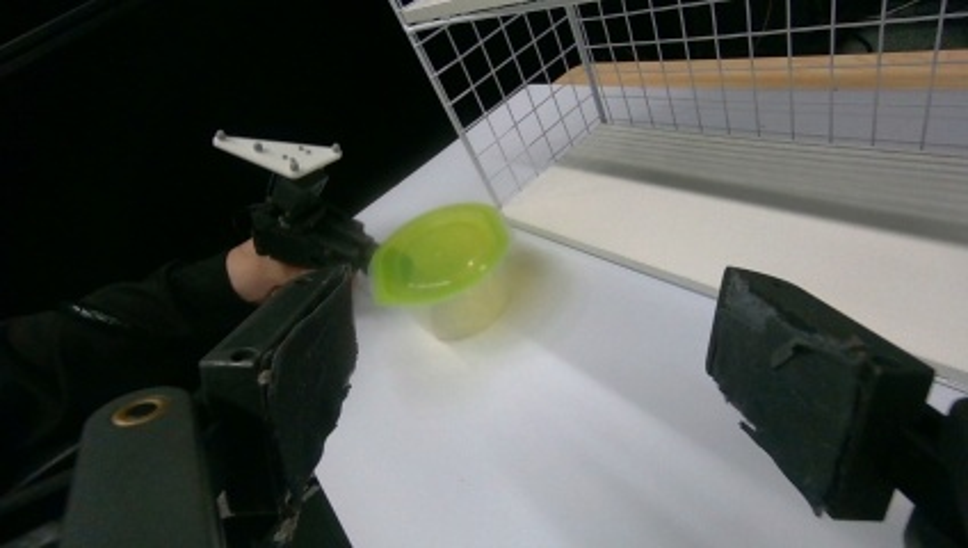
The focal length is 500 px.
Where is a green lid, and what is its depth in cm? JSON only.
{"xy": [446, 250], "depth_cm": 38.3}
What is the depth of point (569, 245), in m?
0.400
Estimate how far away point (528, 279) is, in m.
0.396
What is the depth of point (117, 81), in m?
0.933
